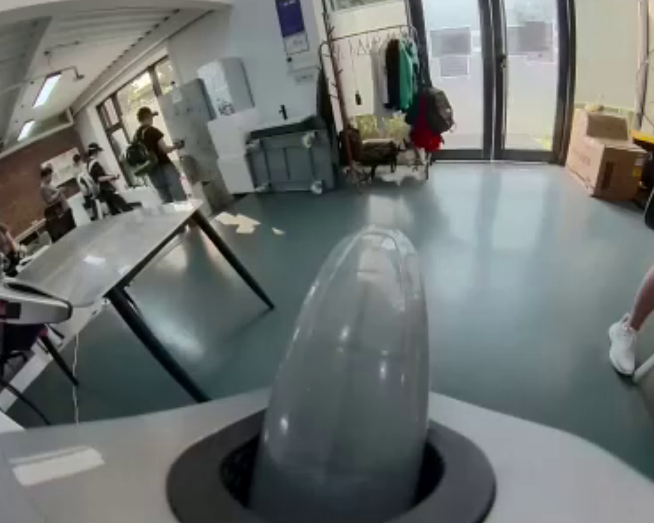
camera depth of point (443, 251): 1.59 m
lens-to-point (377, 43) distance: 2.09 m
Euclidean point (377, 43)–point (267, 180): 1.90 m
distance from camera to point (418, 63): 2.11 m
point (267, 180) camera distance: 3.08 m
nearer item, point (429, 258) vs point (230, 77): Point (429, 258)
